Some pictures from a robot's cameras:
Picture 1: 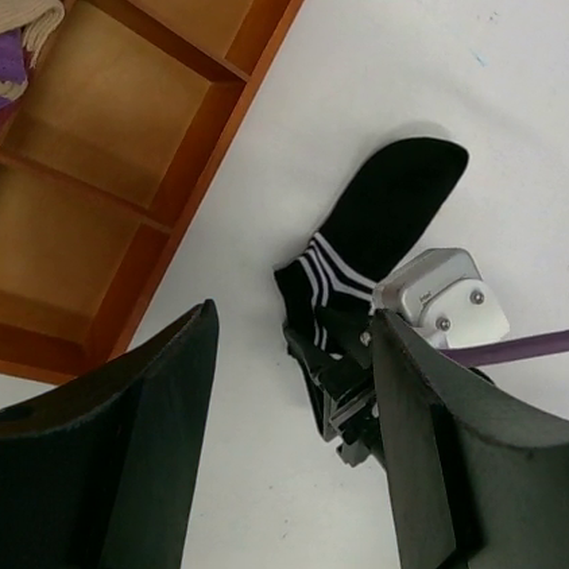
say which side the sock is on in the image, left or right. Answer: right
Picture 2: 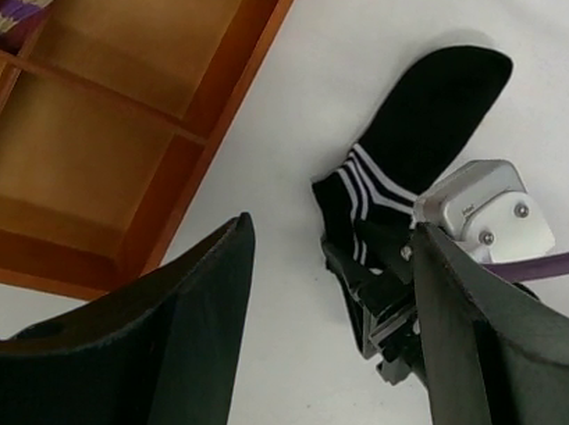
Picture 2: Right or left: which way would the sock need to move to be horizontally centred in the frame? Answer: left
